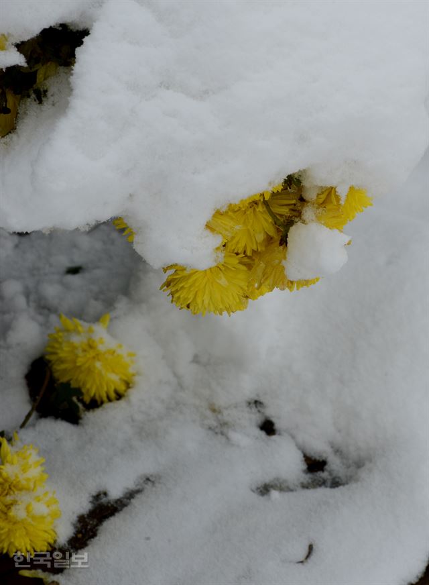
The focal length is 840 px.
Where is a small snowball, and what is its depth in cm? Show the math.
Location: (314, 251)
Endpoints: (283, 263), (349, 238)
Size in pixels = √((349 - 283)² + (263 - 238)²) = 71 px
Physical size ≈ 3.5 cm
Distance = focal length × physical size / size in pixels = 840 × 3.5 / 71 = 41.4 cm
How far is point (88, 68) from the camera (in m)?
0.37
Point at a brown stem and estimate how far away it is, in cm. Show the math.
Location: (37, 399)
Endpoints: (22, 428), (50, 370)
Size in pixels = √((50 - 22)² + (428 - 370)²) = 64 px
Physical size ≈ 4.2 cm
Distance = focal length × physical size / size in pixels = 840 × 4.2 / 64 = 55.1 cm
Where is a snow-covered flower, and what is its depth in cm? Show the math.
Location: (90, 359)
Endpoints: (55, 330), (126, 390)
Size in pixels = √((126 - 55)² + (390 - 330)²) = 93 px
Physical size ≈ 6.1 cm
Distance = focal length × physical size / size in pixels = 840 × 6.1 / 93 = 55.1 cm
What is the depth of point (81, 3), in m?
0.37
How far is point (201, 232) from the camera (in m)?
0.40
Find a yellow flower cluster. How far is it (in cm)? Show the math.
Location: (257, 246)
Endpoints: (177, 304), (354, 188)
Size in pixels = √((354 - 177)² + (304 - 188)²) = 212 px
Physical size ≈ 10.8 cm
Distance = focal length × physical size / size in pixels = 840 × 10.8 / 212 = 42.8 cm
